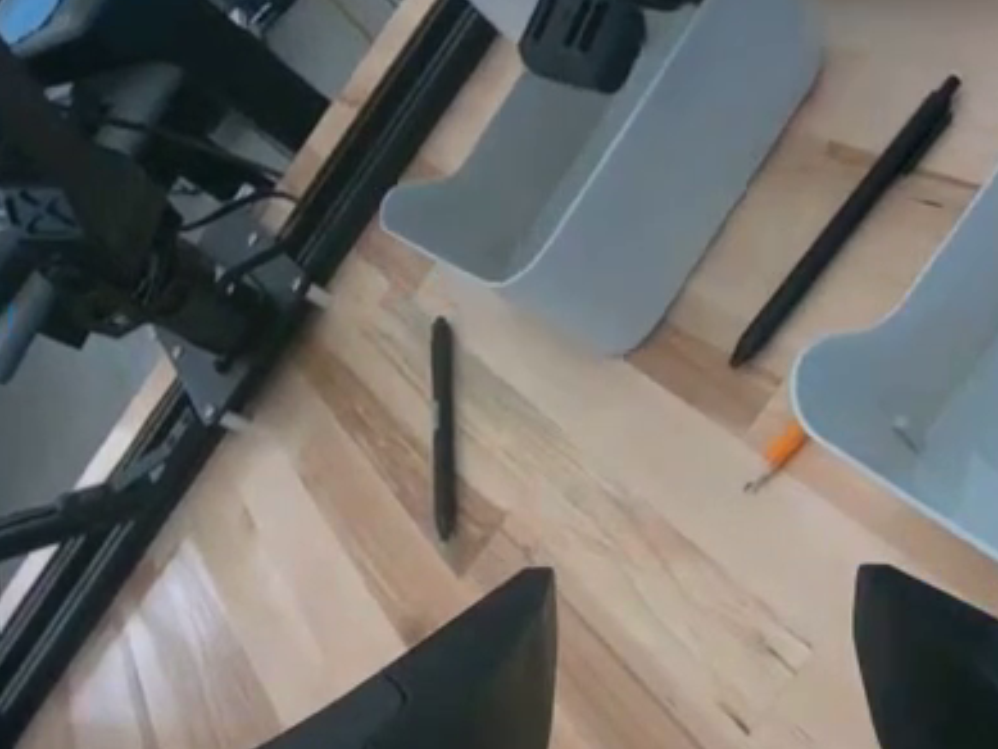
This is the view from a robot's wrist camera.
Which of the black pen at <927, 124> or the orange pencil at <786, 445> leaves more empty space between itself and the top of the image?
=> the orange pencil
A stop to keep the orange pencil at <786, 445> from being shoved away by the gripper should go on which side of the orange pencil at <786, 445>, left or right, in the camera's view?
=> right
